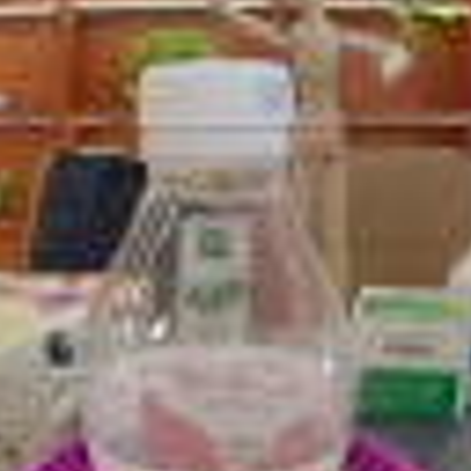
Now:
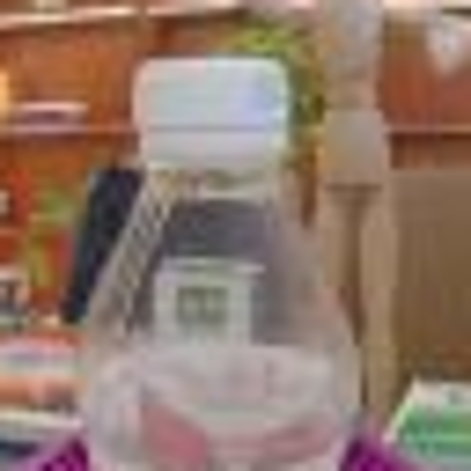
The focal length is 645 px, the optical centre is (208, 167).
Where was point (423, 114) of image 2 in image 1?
hidden
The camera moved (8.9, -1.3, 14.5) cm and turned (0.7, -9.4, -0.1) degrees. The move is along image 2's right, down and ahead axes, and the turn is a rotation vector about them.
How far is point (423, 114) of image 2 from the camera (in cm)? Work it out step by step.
Same point in image 1: hidden, so can't triangulate
Depth ~ 221.9 cm
